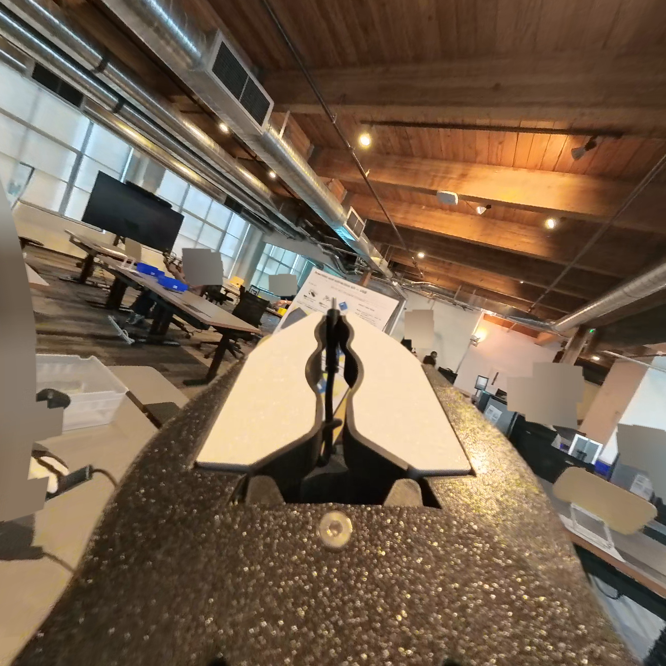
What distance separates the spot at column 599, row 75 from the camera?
Looks like 177.1 centimetres.

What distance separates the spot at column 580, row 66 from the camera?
Looks like 182.2 centimetres.

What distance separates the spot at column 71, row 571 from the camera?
Looks like 40.9 centimetres.

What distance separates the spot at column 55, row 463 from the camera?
Looks like 42.3 centimetres.

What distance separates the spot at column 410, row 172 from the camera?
Looks like 359.5 centimetres.

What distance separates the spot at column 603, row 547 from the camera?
Looks like 126.5 centimetres.

